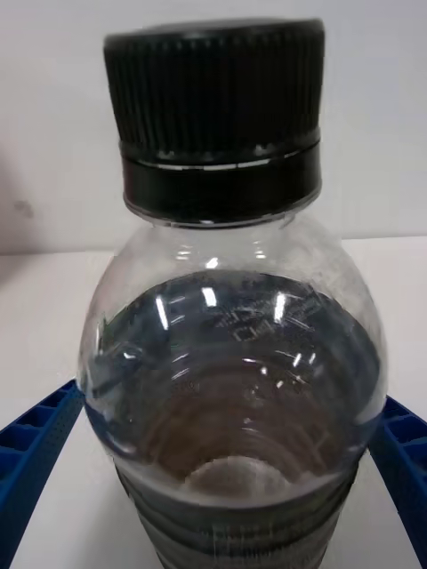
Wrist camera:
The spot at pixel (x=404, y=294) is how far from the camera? Around 0.278 metres
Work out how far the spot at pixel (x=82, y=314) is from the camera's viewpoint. Around 0.282 metres
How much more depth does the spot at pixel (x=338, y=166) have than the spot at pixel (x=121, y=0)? Around 0.069 metres
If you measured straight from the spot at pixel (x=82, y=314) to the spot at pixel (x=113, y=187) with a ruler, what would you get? Around 0.124 metres
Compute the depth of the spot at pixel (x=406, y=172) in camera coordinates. Around 0.313 metres
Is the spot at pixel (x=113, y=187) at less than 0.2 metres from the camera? No
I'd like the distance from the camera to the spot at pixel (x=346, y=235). Around 0.353 metres
